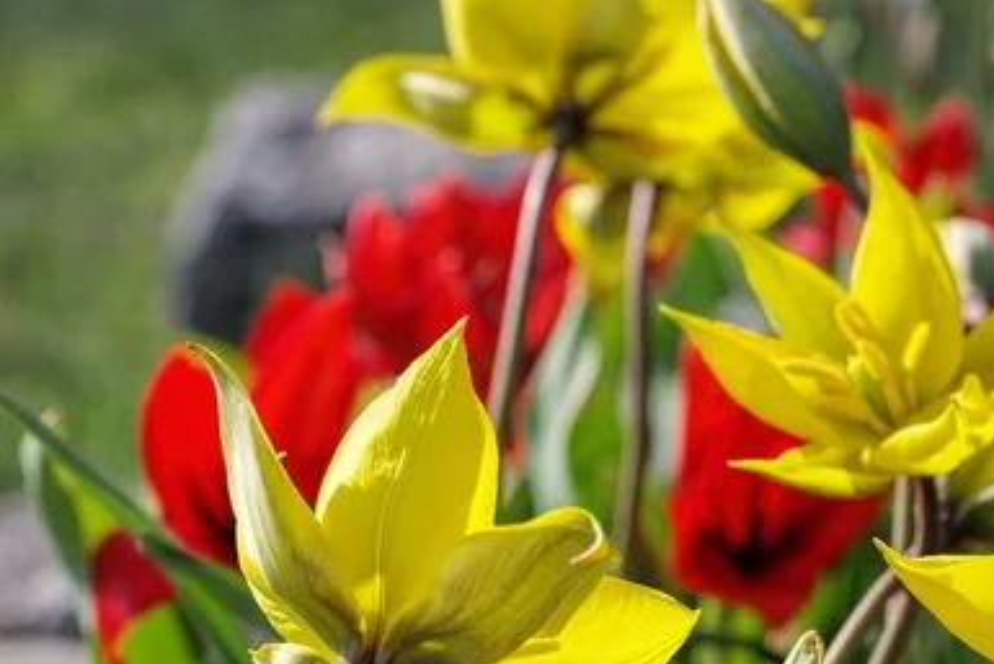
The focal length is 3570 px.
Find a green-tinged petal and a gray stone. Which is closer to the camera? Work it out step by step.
Green-tinged petal: at (409, 484), depth ≈ 42.5 cm
Gray stone: at (285, 195), depth ≈ 132.9 cm
Compare the depths: 42.5 < 132.9
Answer: green-tinged petal
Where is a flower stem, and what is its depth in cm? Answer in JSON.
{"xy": [522, 290], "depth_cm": 57.0}
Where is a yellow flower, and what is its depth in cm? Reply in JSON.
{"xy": [437, 590], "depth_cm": 41.6}
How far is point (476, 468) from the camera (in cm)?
42.9
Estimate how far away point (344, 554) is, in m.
0.423
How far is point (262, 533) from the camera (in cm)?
41.8
